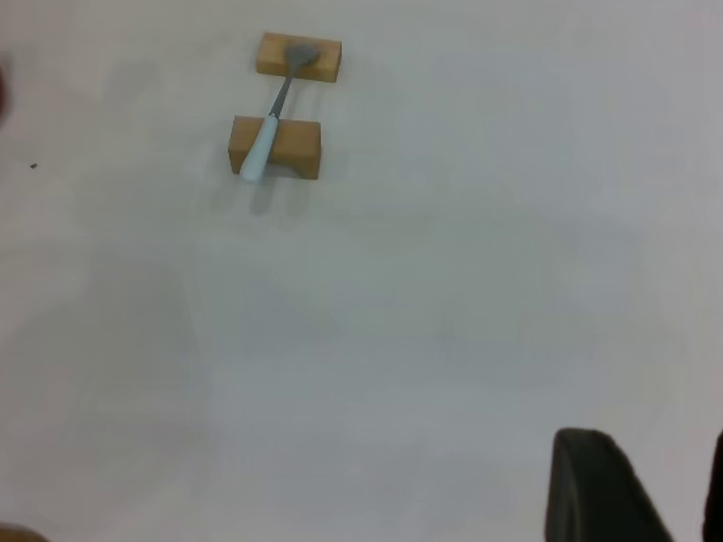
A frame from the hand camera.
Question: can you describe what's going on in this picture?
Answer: a mostly empty pale surface has two brown wooden-looking blocks near the top left, with a utensil that has a light blue handle lying across them. dark gripper parts poke in at the bottom right, and bits of other things are cut off at the left edge.

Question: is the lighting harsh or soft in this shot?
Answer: it's fairly soft, with only faint shadows on the pale surface.

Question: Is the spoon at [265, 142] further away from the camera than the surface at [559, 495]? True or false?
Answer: True.

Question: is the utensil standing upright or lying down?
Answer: it's lying down.

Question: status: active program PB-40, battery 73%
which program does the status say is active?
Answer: the active program is PB-40.

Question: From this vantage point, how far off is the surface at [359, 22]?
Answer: About 24.2 inches.

